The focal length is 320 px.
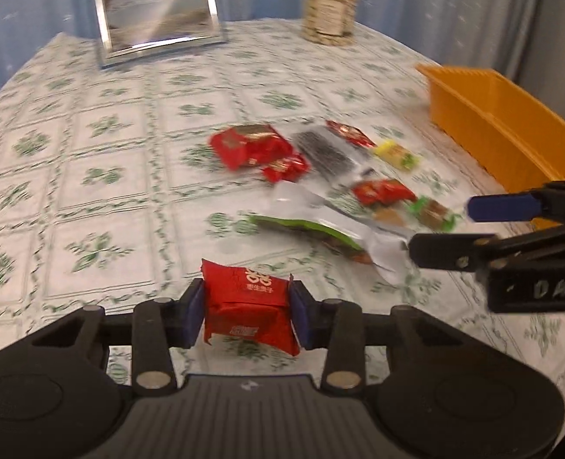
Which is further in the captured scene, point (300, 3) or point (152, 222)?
point (300, 3)

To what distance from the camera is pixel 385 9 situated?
2.726 ft

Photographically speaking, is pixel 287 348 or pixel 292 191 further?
pixel 292 191

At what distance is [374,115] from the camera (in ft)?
1.208

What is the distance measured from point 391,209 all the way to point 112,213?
228 mm

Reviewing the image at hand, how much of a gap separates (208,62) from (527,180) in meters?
0.452

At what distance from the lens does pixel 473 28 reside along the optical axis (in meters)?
0.962

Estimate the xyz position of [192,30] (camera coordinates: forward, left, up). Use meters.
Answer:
(0.444, 0.141, 0.325)

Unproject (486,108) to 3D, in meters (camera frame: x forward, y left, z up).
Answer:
(0.424, -0.335, 0.185)

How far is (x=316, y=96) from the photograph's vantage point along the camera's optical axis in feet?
1.263

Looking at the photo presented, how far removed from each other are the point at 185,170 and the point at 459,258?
225mm

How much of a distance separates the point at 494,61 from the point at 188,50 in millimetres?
1263

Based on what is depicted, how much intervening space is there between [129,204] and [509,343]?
1.032 ft

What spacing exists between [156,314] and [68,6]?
2.595ft

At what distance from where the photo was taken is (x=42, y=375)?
0.051 meters

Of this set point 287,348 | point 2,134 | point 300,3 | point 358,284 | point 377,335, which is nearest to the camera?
point 377,335

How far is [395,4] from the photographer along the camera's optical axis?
0.822 m

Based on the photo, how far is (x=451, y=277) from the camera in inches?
8.73

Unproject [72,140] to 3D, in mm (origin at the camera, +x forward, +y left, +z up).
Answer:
(289, 226, 94)

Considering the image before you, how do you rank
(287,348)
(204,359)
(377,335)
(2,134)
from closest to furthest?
1. (377,335)
2. (287,348)
3. (204,359)
4. (2,134)

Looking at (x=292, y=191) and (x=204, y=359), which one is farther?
(x=292, y=191)

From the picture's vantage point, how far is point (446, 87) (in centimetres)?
31.2

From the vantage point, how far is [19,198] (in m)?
0.228
